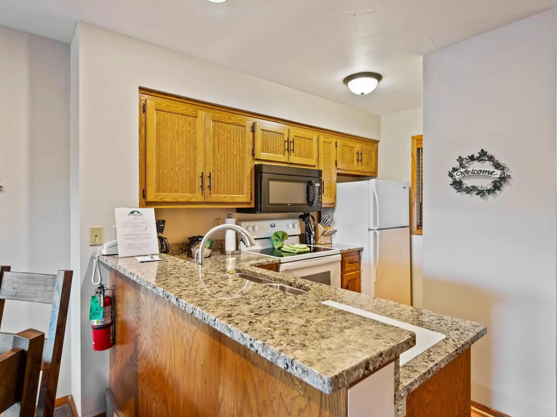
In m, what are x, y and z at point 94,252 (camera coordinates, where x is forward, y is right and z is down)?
(1.97, -1.09, 0.26)

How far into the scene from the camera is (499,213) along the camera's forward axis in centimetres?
204

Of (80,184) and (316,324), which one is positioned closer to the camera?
(316,324)

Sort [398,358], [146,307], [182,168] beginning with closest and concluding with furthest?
[398,358] → [146,307] → [182,168]

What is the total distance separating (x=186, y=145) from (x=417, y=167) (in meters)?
2.51

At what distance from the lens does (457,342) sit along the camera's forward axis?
1043 millimetres

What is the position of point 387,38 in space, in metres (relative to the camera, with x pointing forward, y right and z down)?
(2.16, 0.70, -1.10)

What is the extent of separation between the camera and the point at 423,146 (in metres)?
2.40

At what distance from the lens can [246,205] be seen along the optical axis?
2.84 m

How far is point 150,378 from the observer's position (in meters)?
1.41

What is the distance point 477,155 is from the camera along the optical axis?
2.13m

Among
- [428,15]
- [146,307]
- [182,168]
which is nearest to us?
[146,307]

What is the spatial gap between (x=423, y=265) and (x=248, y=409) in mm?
2010

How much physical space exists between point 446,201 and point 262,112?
5.24 feet

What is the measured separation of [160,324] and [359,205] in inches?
96.5

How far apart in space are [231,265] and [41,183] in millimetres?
1336

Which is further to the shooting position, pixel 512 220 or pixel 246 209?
pixel 246 209

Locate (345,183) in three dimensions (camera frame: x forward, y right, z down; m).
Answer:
(3.51, 0.70, -0.26)

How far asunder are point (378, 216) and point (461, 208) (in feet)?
3.40

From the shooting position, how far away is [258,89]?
9.26 feet

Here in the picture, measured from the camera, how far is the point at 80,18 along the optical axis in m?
1.91

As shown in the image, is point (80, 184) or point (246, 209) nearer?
point (80, 184)

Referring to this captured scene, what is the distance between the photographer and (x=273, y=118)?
9.78 ft
